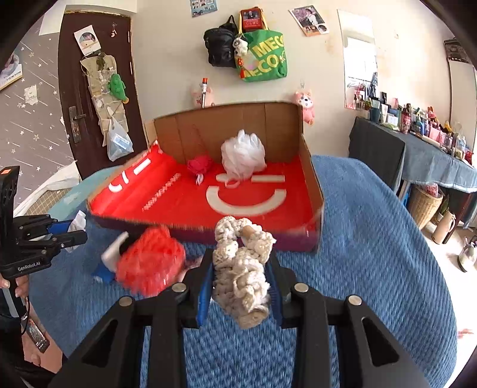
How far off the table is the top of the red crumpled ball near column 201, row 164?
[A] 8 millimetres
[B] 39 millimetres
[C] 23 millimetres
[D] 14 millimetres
B
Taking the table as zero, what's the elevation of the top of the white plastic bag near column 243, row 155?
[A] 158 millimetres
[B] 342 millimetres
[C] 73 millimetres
C
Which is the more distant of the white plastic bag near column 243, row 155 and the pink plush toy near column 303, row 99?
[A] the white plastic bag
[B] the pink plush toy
B
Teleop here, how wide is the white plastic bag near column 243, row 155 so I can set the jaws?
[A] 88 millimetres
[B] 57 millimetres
A
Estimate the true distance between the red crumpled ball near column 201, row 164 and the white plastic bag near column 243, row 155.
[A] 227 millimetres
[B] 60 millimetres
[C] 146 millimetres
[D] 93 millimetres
D
